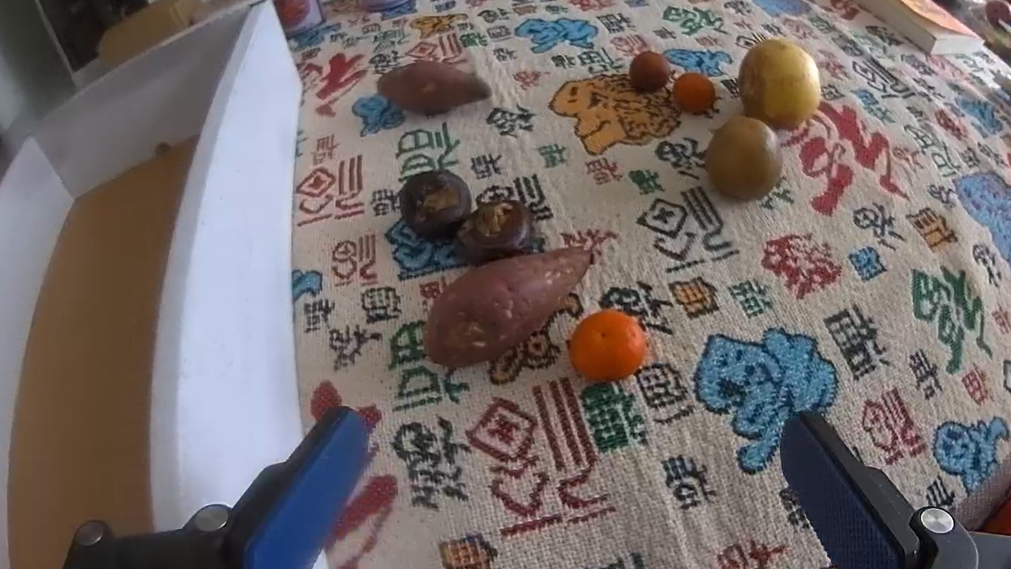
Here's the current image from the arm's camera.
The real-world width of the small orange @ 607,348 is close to 3.4 cm.
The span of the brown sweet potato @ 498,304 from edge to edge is 3.7 cm.
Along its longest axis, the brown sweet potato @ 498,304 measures 9.1 cm.
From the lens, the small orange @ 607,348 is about 21.5 cm away.
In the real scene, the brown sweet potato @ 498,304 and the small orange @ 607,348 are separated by 5.1 cm, point to point.
